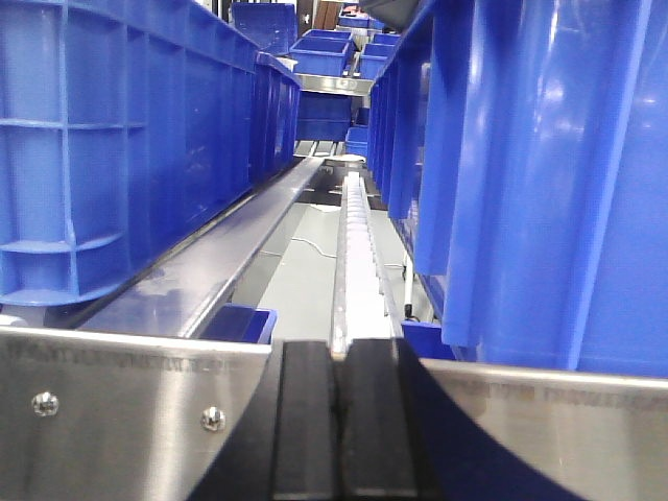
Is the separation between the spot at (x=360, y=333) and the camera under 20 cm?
no
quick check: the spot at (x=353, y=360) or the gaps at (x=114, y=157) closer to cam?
spot at (x=353, y=360)
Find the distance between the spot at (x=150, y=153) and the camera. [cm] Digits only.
29.5
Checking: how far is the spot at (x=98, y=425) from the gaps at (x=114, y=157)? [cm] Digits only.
13.0
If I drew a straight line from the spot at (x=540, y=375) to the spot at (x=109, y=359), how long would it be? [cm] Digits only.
15.7
